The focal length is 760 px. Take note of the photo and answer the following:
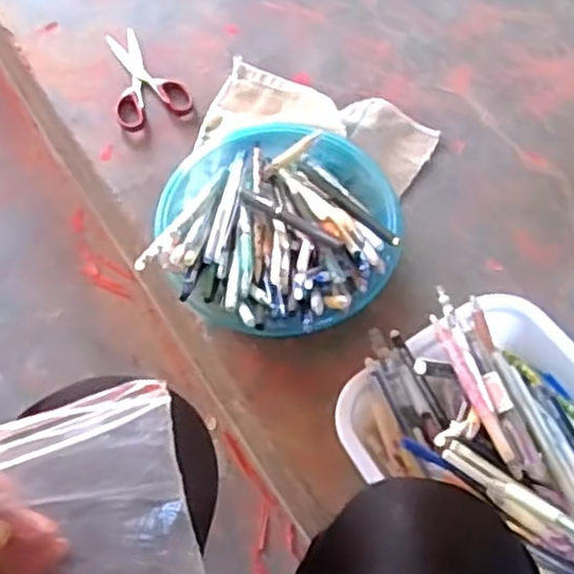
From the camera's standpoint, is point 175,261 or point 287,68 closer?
point 175,261

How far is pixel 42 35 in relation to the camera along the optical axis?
90.2 cm

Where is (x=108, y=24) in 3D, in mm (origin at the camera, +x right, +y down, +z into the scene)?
(-217, -318, 919)

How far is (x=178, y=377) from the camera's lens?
903mm

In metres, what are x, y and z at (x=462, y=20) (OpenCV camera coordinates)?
(0.211, -0.321, 0.917)

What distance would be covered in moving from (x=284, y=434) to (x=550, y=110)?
48.0 cm

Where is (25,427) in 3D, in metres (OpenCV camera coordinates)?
(-0.088, 0.047, 0.255)

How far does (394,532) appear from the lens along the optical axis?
16.89 inches

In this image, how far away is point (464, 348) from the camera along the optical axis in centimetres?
63.0

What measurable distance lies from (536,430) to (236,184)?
1.145 feet

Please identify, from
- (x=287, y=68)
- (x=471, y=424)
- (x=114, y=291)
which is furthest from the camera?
(x=114, y=291)

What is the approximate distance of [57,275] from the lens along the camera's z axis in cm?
100.0

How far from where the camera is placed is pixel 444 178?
0.803 meters

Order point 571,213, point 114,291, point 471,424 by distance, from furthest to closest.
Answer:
point 114,291, point 571,213, point 471,424

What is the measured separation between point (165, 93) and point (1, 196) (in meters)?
0.302

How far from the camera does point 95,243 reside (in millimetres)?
1003

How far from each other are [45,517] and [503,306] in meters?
0.479

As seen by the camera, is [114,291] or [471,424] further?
[114,291]

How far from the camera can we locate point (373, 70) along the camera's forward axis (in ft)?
2.883

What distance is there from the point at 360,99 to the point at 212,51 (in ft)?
0.610

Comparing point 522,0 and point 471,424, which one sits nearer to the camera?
point 471,424

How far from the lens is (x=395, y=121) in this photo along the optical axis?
830 millimetres

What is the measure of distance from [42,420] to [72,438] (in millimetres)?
12
